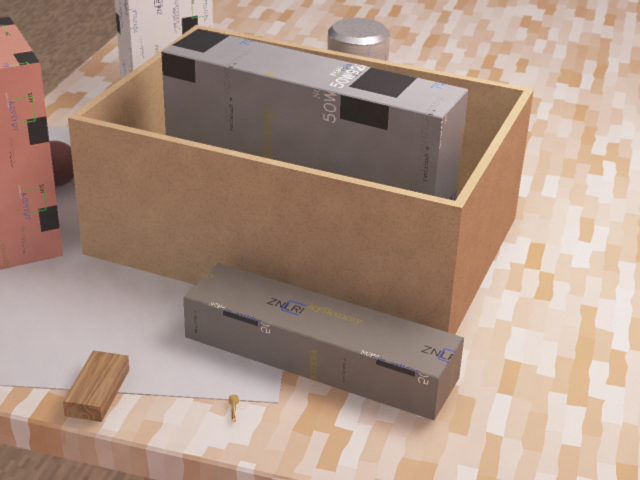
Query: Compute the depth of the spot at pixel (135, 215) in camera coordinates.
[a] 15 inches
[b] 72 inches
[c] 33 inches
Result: [c]
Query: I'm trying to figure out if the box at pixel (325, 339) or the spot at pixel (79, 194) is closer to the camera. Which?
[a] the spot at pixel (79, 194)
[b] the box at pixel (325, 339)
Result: [b]
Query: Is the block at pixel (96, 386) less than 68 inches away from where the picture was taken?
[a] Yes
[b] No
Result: [a]
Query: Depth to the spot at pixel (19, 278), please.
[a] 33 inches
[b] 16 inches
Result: [a]
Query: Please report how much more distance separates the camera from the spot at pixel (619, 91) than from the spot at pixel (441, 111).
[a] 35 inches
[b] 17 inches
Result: [b]
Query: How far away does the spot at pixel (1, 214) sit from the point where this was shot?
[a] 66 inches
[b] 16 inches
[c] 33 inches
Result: [c]
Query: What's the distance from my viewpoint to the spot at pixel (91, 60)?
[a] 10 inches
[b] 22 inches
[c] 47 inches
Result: [c]
